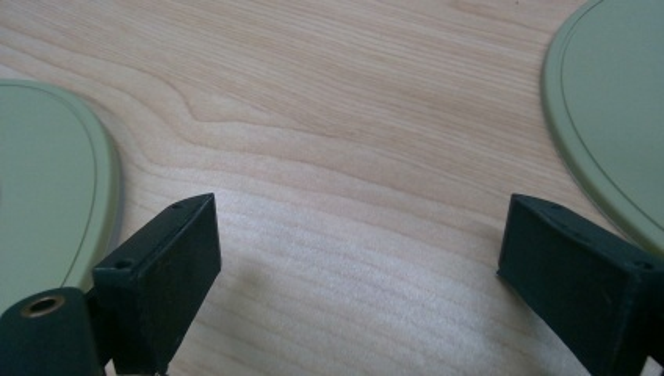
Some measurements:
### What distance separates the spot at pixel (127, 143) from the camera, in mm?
Depth: 139 mm.

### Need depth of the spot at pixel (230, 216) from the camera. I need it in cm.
11.8 cm, roughly.

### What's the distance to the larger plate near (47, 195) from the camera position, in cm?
The depth is 11.9 cm.

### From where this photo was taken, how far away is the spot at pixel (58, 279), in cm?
Approximately 10.3 cm.

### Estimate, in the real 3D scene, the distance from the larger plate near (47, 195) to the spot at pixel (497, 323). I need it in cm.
My estimate is 15.2 cm.

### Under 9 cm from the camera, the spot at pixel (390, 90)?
No.

